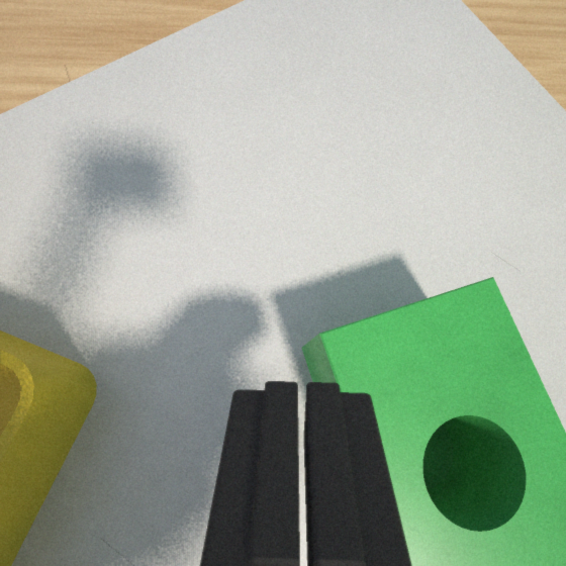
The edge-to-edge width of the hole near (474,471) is 3 centimeters.
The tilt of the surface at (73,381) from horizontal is 90°.
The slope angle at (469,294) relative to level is 0°.
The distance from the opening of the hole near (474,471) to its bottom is 4 centimeters.
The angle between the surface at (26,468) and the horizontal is 90°.
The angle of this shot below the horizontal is 75°.
